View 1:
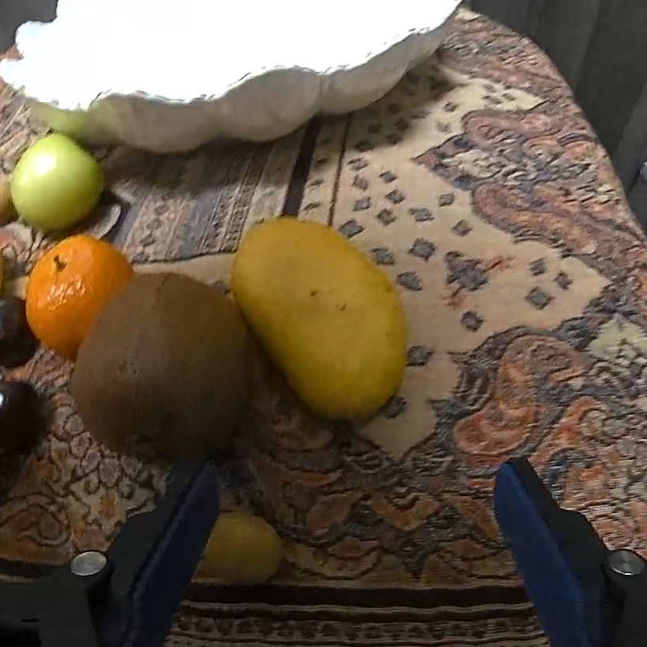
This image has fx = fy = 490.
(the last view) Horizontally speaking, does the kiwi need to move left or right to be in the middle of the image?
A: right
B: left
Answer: A
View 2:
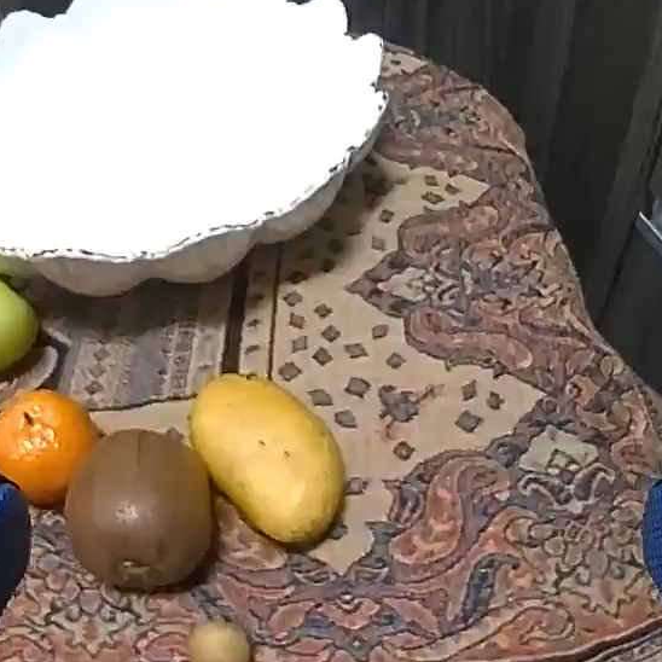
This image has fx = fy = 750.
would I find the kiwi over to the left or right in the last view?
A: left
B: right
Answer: A
